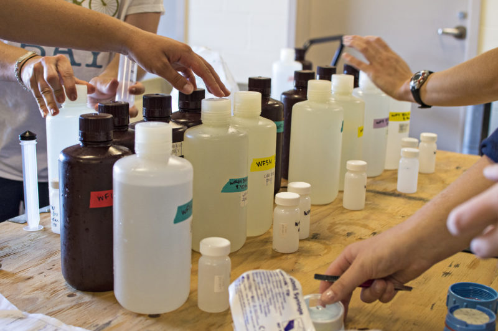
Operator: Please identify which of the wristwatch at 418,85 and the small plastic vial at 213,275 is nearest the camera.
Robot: small plastic vial
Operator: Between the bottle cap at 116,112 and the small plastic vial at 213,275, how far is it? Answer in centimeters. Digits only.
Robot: 24.7
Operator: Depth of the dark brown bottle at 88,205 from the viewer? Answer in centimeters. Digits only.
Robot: 92.8
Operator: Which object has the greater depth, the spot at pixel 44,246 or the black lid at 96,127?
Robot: spot at pixel 44,246
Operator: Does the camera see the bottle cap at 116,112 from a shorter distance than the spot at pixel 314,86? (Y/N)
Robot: Y.
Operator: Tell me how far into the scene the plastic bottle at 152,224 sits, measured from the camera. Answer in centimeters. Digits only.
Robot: 88.7
